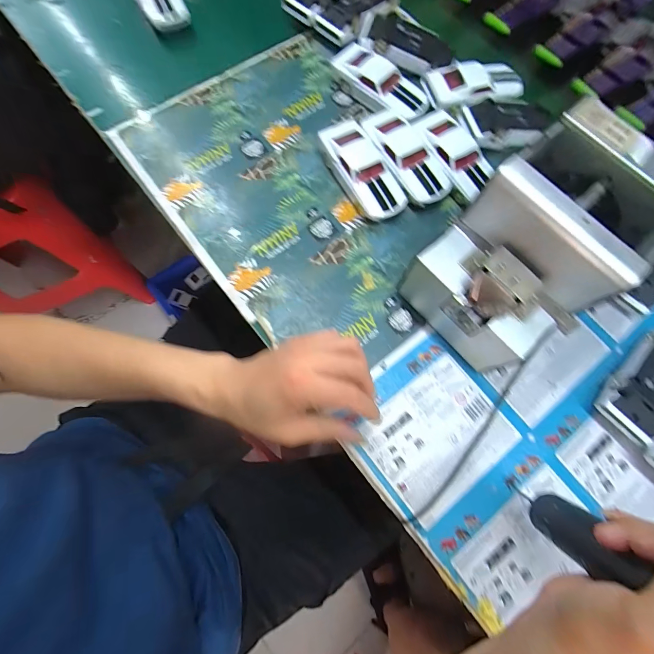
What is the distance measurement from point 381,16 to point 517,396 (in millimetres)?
509

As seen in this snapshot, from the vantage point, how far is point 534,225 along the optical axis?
0.254m

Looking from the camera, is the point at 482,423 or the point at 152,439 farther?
the point at 152,439

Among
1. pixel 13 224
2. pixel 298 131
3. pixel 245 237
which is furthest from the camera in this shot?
pixel 13 224

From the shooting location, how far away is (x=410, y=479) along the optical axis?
1.038ft

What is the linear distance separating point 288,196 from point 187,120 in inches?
6.77

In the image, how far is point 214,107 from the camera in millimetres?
433

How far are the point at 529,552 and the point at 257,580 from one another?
299 mm

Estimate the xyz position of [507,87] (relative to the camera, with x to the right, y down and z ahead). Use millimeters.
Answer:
(233, -310, 430)

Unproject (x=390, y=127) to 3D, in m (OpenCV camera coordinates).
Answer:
(0.075, -0.237, 0.393)

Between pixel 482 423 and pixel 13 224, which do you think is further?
pixel 13 224

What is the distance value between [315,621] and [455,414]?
0.957 metres

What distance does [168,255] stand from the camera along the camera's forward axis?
1049 mm

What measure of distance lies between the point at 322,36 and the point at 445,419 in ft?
1.718

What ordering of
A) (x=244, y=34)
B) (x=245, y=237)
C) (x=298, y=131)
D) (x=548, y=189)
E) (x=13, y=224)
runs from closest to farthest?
(x=548, y=189)
(x=245, y=237)
(x=298, y=131)
(x=244, y=34)
(x=13, y=224)

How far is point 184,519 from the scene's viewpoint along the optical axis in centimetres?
38.6

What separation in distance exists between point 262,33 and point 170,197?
398mm

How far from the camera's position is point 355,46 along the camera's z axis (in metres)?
0.426

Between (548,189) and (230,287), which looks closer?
(548,189)

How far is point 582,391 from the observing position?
34.5 centimetres

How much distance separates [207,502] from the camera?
41.5 centimetres

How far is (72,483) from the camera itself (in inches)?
12.98

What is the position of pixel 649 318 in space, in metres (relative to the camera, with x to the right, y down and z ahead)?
(0.356, -0.010, 0.368)
